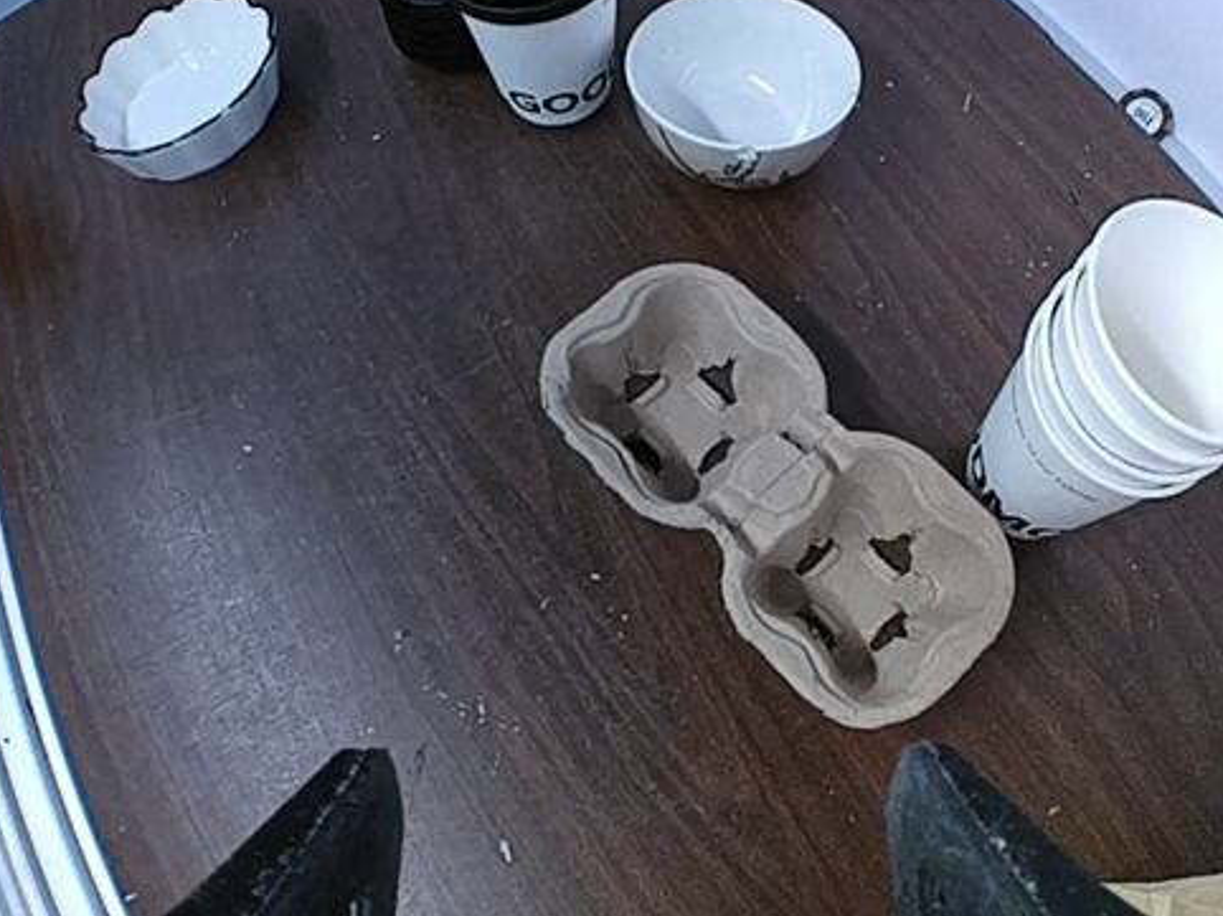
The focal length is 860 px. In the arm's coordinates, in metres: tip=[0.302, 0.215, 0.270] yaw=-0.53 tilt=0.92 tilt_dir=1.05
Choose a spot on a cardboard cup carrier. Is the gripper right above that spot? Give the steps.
Cardboard cup carrier: pixel (866, 574)
Where the gripper would land: (649, 785)
Gap right in the picture ≈ 0.096 m
Gap up in the picture ≈ 0.086 m
Picture right, in the arm's axes = (cos(yaw), sin(yaw)) = (cos(-0.53), sin(-0.53)) = (0.863, -0.506)
Picture up, in the arm's axes = (-sin(yaw), cos(yaw)) = (0.506, 0.863)
Move = gap right × picture right + gap up × picture up = 0.096 × (0.863, -0.506) + 0.086 × (0.506, 0.863) = (0.126, 0.026) m
Goal = tip + move = (0.302, 0.215) + (0.126, 0.026) = (0.428, 0.241) m
Distance to move = √(0.126² + 0.026²) = 0.129 m
Lined up (within 0.02 m)? 0.129 ≥ 0.02, so no
